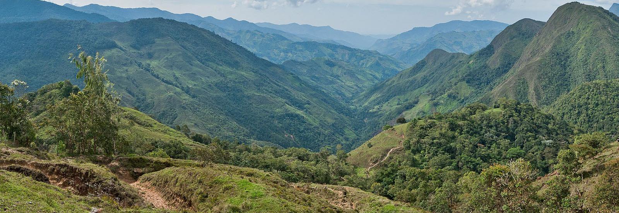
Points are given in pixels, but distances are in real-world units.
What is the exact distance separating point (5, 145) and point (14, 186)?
23973mm

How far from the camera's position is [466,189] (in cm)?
5072

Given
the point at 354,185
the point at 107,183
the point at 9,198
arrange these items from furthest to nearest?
the point at 354,185
the point at 107,183
the point at 9,198

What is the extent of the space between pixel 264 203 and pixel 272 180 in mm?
15168

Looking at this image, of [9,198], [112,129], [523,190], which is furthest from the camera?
[112,129]

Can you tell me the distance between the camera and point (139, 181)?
40594 millimetres

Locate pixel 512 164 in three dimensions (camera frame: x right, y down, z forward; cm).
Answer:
(2380, 674, 3975)

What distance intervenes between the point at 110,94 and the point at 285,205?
4267 centimetres

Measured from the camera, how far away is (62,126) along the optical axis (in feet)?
153

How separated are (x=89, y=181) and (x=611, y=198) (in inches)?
1982

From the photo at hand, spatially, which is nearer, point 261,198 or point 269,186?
point 261,198

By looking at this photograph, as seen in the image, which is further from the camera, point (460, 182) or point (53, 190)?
point (460, 182)

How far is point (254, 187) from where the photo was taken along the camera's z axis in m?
33.9

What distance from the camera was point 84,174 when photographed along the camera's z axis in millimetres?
30312

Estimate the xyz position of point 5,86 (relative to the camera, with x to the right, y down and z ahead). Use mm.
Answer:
(-39616, -2648, 44188)

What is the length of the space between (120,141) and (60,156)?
389 inches

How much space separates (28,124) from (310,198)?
40.9 meters

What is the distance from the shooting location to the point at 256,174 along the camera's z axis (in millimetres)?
47375

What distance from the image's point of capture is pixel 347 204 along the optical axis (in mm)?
51031

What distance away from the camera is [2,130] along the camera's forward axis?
46188 mm

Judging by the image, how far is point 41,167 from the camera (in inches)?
1238

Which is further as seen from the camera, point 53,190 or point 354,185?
point 354,185

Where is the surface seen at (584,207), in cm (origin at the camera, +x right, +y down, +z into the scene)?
(2836, 1044, 3497)
